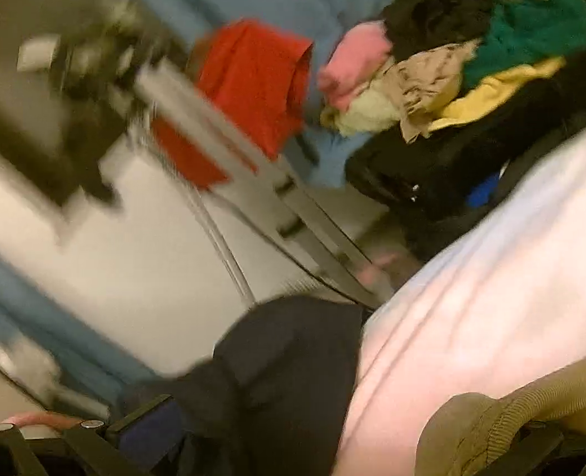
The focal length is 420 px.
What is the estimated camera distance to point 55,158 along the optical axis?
47.77 inches

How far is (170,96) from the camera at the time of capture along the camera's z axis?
58.0cm

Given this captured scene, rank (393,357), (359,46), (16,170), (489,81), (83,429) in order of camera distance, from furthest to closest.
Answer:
(16,170) > (359,46) > (489,81) > (393,357) > (83,429)

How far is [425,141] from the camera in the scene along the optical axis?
2.448 feet

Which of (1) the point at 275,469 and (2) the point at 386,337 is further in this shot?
(2) the point at 386,337

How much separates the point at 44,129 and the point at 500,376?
1.440m

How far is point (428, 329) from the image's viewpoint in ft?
0.691

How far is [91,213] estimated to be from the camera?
119.6 centimetres

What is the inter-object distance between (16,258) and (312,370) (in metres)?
1.378

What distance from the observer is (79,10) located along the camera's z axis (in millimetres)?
1062

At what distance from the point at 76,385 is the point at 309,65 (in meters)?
1.256

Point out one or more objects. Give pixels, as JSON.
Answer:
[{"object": "ribbed hem", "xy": [505, 413]}]

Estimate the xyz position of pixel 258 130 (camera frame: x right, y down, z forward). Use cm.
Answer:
(-6.9, -21.3, 80.2)

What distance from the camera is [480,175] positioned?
67.5 centimetres

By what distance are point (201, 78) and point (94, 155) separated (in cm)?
63.3

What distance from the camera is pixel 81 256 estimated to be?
4.075 feet

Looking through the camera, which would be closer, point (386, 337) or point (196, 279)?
point (386, 337)

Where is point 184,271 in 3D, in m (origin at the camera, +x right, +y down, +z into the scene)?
(-0.354, 0.104, 1.319)
